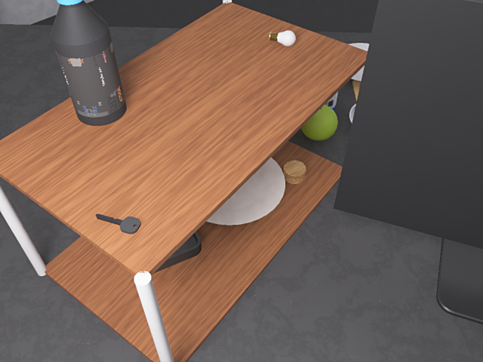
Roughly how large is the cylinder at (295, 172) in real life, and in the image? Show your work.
Real span: about 4.0 cm
Edge pixels: (284, 172), (305, 172)
Apparent span = 305 - 284 = 21 px
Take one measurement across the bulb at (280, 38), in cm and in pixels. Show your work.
Real span: about 4.1 cm
Edge pixels: (269, 38), (295, 38)
Apparent span = 295 - 269 = 26 px
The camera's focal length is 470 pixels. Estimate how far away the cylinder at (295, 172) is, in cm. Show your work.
Depth = focal length * real span / apparent span = 470 * 4.0 / 21 = 89.5 cm
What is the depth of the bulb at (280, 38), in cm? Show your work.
Depth = focal length * real span / apparent span = 470 * 4.1 / 26 = 74.1 cm
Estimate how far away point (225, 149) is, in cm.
58.9
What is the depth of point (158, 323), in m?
0.521
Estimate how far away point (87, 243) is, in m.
0.809
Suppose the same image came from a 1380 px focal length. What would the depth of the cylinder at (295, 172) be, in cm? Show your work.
Depth = focal length * real span / apparent span = 1380 * 4.0 / 21 = 262.9 cm
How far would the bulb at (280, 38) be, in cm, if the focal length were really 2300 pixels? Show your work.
Depth = focal length * real span / apparent span = 2300 * 4.1 / 26 = 362.7 cm
